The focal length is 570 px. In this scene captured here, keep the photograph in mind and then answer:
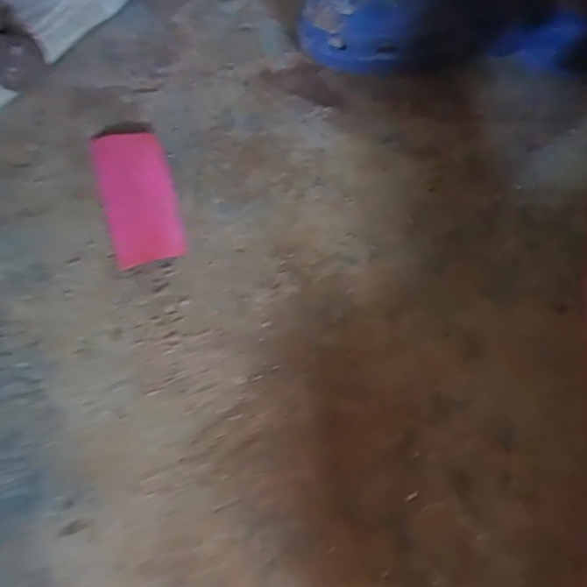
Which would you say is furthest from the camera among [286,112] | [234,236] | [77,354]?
[286,112]

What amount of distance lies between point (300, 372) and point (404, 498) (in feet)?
0.293

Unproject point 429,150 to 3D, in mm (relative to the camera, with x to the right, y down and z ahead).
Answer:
(100, -105, 421)

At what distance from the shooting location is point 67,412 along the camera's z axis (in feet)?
1.046

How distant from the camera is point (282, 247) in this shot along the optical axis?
37.6 centimetres

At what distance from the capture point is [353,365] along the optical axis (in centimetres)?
34.1

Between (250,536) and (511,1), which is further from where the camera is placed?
(511,1)

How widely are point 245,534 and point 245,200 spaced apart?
0.211 metres

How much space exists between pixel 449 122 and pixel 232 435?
28.1cm

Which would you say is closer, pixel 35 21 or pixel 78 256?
pixel 78 256

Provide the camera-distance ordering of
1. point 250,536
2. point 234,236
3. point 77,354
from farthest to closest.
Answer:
point 234,236 → point 77,354 → point 250,536

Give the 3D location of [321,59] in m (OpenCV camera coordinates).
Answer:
(0.021, -0.182, 0.446)

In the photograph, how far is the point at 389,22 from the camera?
1.327 feet

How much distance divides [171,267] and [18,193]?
0.121m

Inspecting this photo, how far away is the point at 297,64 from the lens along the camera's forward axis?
1.485 feet

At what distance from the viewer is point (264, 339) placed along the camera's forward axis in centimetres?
34.6

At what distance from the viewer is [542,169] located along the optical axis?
415 mm

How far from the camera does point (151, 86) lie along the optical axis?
1.436 feet

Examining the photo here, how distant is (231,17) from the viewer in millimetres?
471

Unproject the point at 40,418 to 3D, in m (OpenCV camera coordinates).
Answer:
(-0.139, 0.069, 0.316)

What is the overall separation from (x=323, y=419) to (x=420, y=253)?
0.423ft

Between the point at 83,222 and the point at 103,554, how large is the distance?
201 mm

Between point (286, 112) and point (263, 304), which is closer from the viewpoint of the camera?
point (263, 304)
